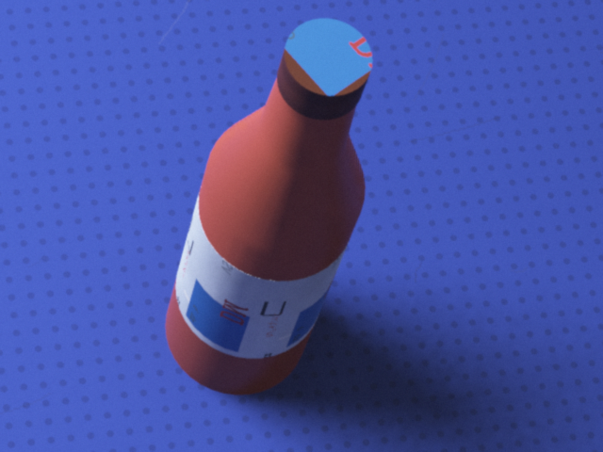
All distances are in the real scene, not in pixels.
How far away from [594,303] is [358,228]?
10.8 centimetres

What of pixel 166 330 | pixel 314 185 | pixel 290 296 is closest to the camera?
pixel 314 185

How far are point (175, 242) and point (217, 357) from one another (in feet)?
0.248

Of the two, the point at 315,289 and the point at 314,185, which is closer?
the point at 314,185

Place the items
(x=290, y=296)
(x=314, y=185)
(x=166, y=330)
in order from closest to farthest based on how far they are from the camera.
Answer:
(x=314, y=185), (x=290, y=296), (x=166, y=330)

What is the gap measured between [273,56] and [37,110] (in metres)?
0.111

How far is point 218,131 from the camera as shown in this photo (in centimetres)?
102.5

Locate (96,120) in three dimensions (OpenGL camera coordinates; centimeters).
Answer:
(-9.0, 4.6, -101.7)

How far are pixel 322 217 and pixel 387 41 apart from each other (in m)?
0.236

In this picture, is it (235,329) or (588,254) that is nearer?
(235,329)

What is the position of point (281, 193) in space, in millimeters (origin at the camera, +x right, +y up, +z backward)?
(-7, 12, -828)

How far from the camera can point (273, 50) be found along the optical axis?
1.047m

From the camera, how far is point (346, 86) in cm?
77.6

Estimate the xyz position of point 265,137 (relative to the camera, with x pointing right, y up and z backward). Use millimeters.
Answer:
(-13, 31, -817)

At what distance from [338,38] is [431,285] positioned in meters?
0.246

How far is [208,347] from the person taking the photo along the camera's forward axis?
93.7 cm

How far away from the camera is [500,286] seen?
3.324ft

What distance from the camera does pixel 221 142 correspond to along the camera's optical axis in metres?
0.856

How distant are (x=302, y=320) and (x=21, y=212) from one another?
5.84 inches

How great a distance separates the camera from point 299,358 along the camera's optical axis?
0.973 meters

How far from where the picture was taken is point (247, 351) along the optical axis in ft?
3.050

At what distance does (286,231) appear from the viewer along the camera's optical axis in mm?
840
